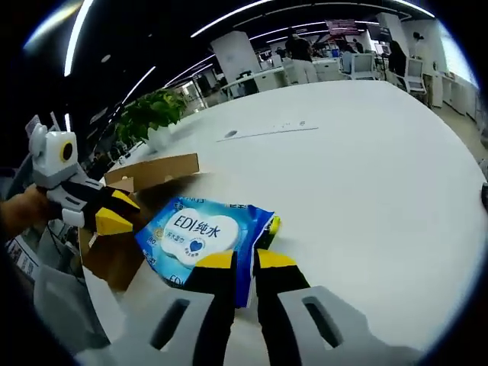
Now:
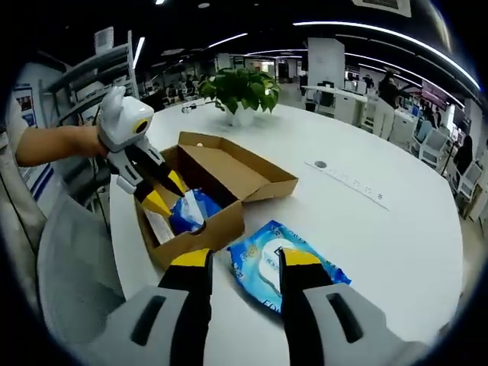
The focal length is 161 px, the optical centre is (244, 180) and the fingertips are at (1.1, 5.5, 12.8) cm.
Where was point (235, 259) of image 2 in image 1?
[142, 247]
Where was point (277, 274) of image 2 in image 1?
[178, 243]
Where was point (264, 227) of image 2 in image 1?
[166, 207]
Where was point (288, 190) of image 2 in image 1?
[191, 167]
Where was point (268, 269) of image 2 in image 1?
[168, 243]
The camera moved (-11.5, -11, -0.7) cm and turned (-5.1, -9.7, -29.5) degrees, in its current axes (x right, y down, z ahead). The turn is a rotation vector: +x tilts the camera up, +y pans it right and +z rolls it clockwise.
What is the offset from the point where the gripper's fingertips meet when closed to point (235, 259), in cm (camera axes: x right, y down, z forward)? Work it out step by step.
Same point in image 1: (142, 247)
Lens distortion: too large to triangulate
Depth by eye ≈ 20.6 cm
Right of the camera ≈ -1.3 cm
Down from the camera ≈ 11.1 cm
From the fingertips = (right, down, depth) − fingertips = (-1.3, 11.1, 20.6) − (1.1, 5.5, 12.8) = (-2.4, 5.6, 7.8) cm
Between the fingers? no
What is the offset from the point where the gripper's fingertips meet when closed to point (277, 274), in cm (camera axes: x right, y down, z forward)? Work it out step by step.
Same point in image 1: (178, 243)
Lens distortion: too large to triangulate
Depth by eye ≈ 18.7 cm
Right of the camera ≈ 4.5 cm
Down from the camera ≈ 12.8 cm
From the fingertips = (right, down, depth) − fingertips = (4.5, 12.8, 18.7) − (1.1, 5.5, 12.8) = (3.4, 7.3, 5.9) cm
Between the fingers? no
